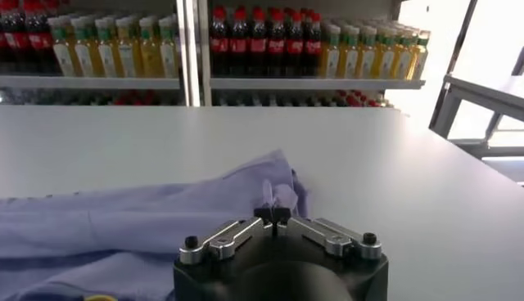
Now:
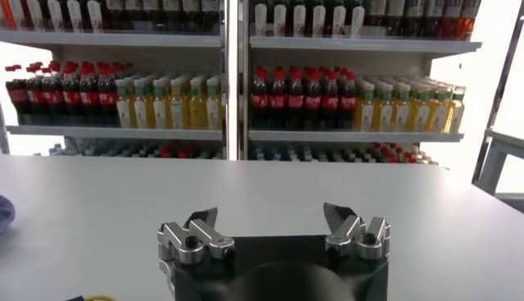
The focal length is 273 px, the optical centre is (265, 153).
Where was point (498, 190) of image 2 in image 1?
[451, 136]
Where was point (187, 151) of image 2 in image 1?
[144, 102]
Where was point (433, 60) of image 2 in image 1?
[402, 3]
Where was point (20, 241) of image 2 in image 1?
out of view
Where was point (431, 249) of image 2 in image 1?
[378, 189]
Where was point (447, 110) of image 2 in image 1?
[411, 55]
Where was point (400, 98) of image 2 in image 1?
[366, 43]
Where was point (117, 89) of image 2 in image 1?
[51, 30]
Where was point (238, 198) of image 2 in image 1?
[187, 146]
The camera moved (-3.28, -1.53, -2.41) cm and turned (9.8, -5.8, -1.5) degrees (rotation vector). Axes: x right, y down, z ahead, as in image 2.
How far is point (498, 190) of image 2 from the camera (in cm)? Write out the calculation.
Match in image 1: (451, 136)
Lens distortion: small
With the camera's turn undone = (451, 136) rotated by (-9.8, 5.8, 1.5) degrees = (496, 189)
Shift in x = 496 - 498 = -2 px, too small to triangulate
Depth ≈ 195.7 cm
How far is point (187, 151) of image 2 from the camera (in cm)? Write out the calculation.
Match in image 1: (144, 102)
Lens distortion: small
With the camera's turn undone = (144, 102) rotated by (-9.8, 5.8, 1.5) degrees = (178, 148)
Shift in x = 178 - 187 = -9 px, too small to triangulate
Depth ≈ 121.6 cm
